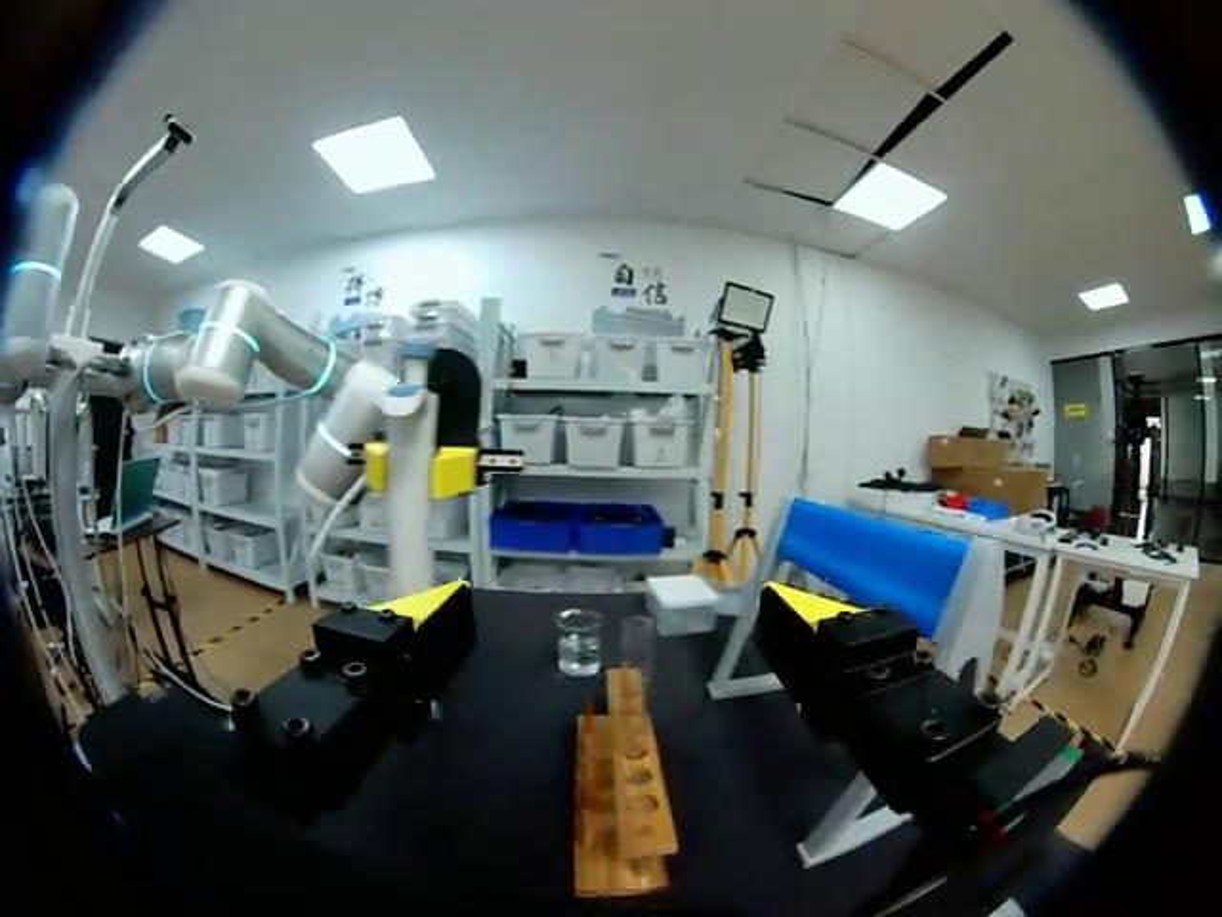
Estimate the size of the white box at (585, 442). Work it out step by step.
Physical size: about 24.9 cm
Edge pixels: (567, 442), (620, 444)
Apparent size = sqrt((620 - 567)^2 + (444 - 442)^2) = 53 px
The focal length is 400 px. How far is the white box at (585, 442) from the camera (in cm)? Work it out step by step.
Distance from the camera = focal length * physical size / apparent size = 400 * 24.9 / 53 = 187.9 cm
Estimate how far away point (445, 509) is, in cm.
190.8
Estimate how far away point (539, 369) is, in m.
1.93
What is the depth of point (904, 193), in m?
1.62
